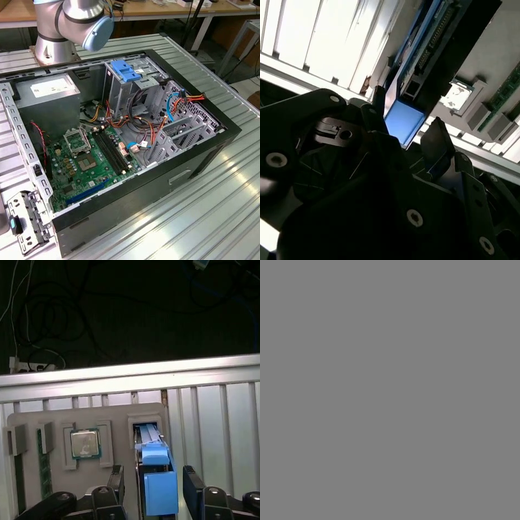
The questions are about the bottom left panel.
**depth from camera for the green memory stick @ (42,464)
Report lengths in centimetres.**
Maybe 26.8 centimetres.

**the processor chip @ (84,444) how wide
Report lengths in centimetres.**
roughly 3.7 centimetres

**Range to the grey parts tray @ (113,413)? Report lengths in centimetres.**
The grey parts tray @ (113,413) sits about 28.9 centimetres away.

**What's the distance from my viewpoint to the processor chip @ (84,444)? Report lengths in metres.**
Around 0.277 metres.

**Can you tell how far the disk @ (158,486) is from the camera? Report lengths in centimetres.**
Around 13.9 centimetres.

